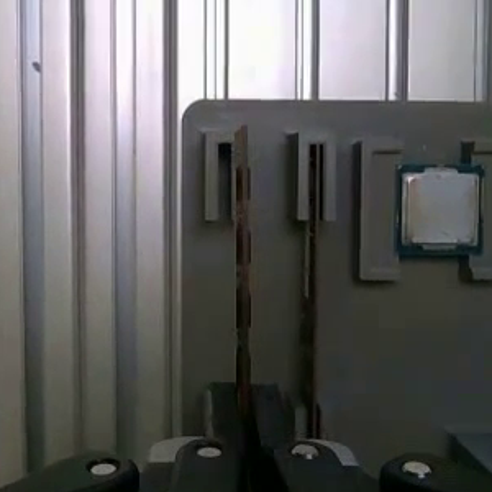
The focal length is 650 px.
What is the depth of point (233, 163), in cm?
24.9
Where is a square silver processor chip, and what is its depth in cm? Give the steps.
Position in the image: (441, 195)
Edges: (440, 168), (440, 250)
Size in the image = 250 - 168 = 82 px
Physical size ≈ 3.4 cm
Distance = focal length * physical size / size in the image = 650 * 3.4 / 82 = 27.0 cm
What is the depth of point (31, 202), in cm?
27.7
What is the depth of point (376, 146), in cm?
26.4
